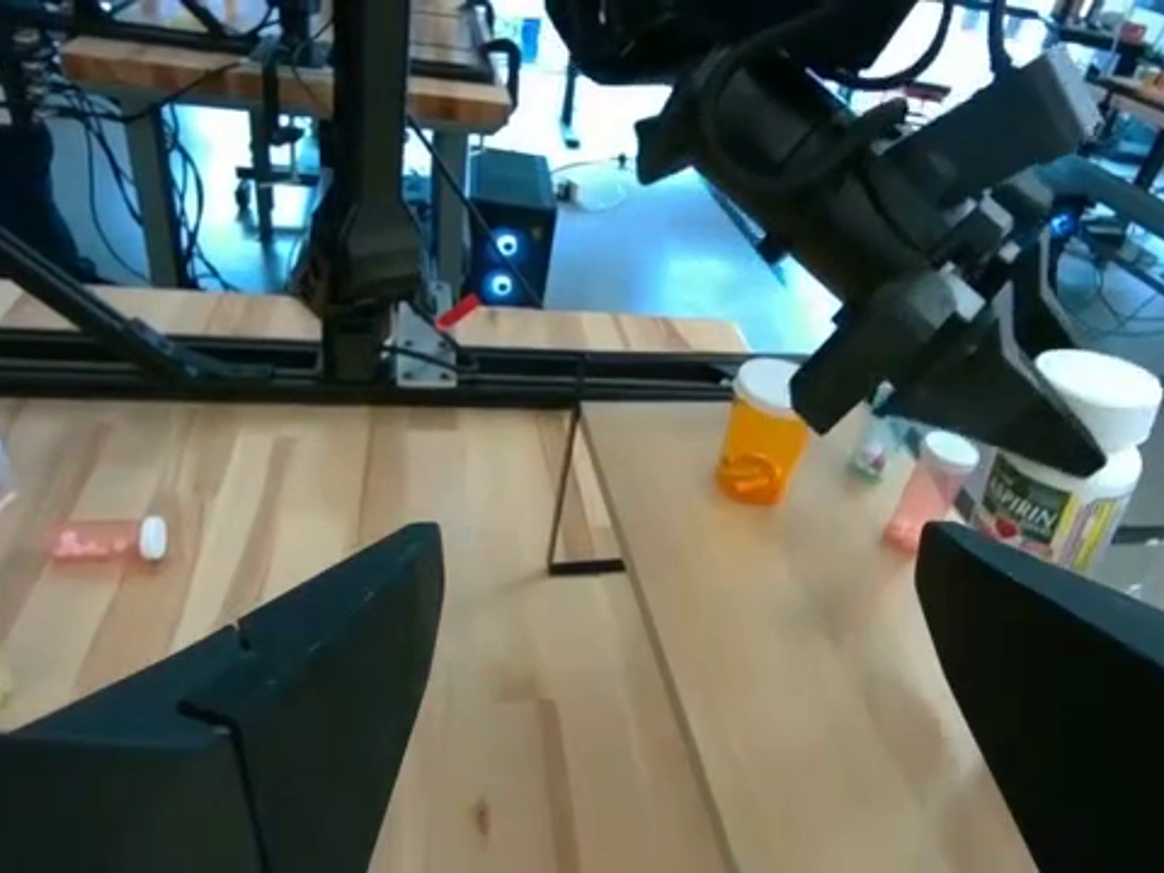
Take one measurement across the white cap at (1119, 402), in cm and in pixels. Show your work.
Physical size ≈ 3.9 cm
Endpoints: (1078, 350), (1146, 435)
Size in the image = √((1146 - 1078)² + (435 - 350)²) = 109 px
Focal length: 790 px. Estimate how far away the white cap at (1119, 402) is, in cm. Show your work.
Distance = focal length · physical size / size in the image = 790 · 3.9 / 109 = 28.3 cm
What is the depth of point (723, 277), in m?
3.019
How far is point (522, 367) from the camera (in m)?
0.728
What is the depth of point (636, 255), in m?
3.056
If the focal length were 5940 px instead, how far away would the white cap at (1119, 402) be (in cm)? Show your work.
Distance = focal length · physical size / size in the image = 5940 · 3.9 / 109 = 212.5 cm
